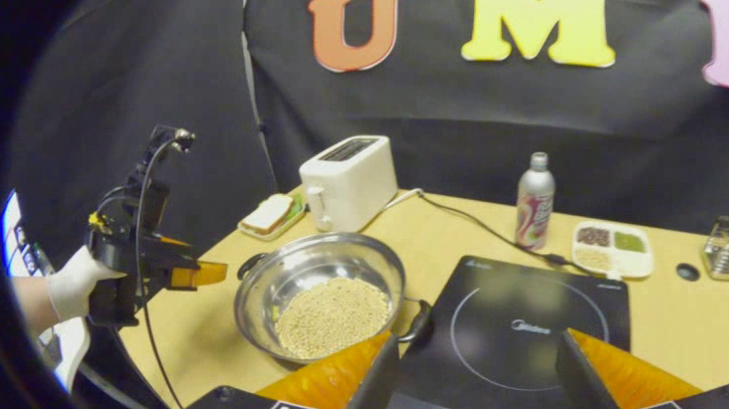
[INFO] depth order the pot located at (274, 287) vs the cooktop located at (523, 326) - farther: The pot
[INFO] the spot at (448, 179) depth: 82.3 centimetres
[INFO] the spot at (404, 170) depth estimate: 88.1 centimetres
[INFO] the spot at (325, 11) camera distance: 76.8 centimetres
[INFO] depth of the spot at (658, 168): 48.9 centimetres
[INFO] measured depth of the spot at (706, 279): 30.5 centimetres
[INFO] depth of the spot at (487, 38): 59.5 centimetres
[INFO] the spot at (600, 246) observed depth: 47.0 centimetres
